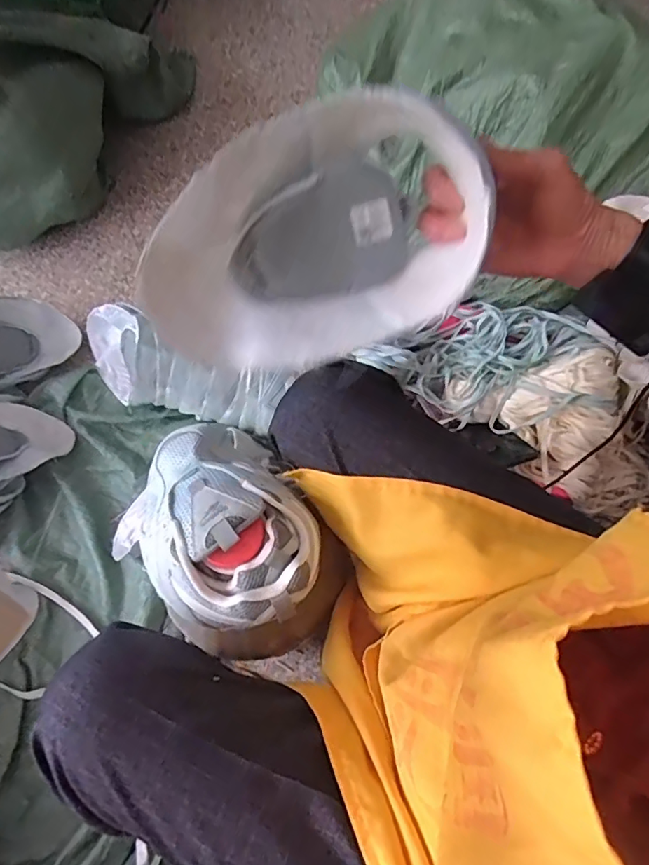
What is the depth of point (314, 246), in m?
0.299
